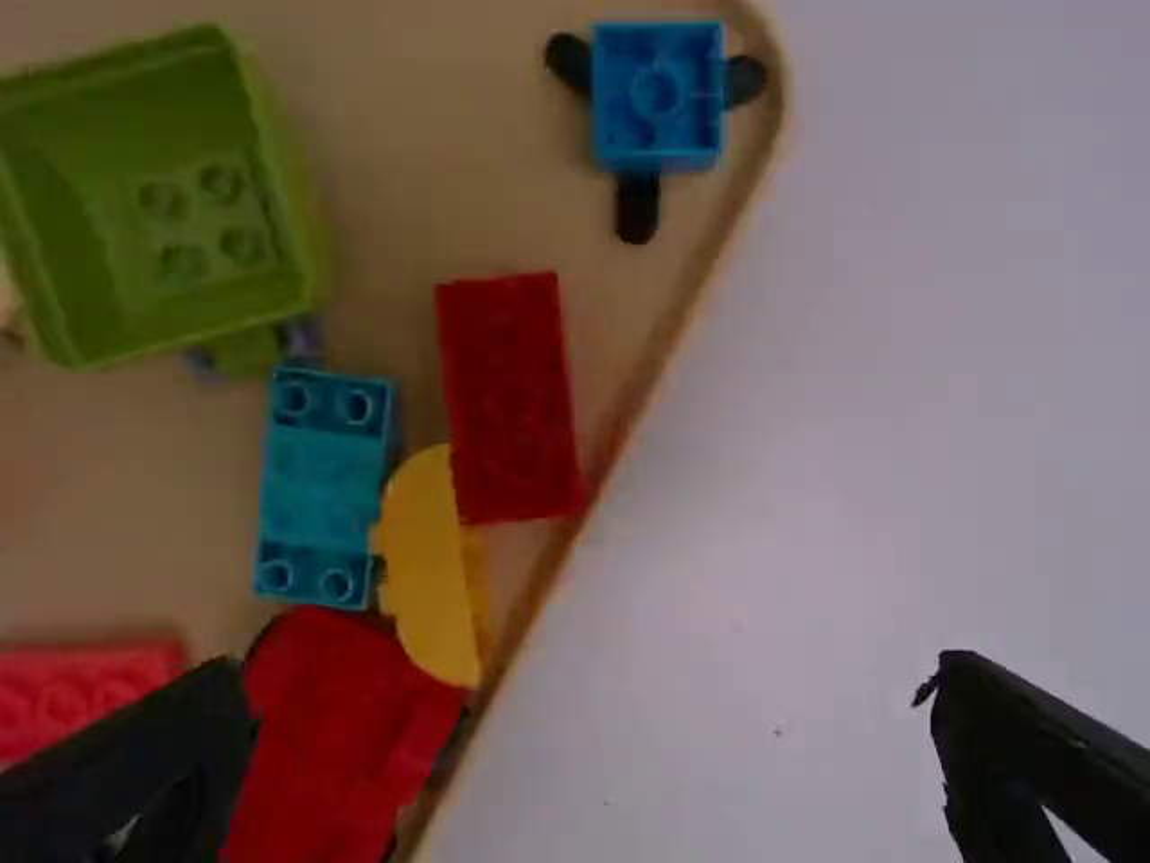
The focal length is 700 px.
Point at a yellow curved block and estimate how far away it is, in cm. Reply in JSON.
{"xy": [432, 567], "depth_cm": 18.2}
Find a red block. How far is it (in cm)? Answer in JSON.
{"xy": [511, 396], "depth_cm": 18.6}
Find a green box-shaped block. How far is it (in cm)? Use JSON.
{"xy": [153, 216], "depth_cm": 17.4}
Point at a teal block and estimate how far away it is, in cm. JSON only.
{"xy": [324, 486], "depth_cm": 18.8}
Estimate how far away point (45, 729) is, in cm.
20.0
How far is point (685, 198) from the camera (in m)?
0.20
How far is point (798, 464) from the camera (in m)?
0.21
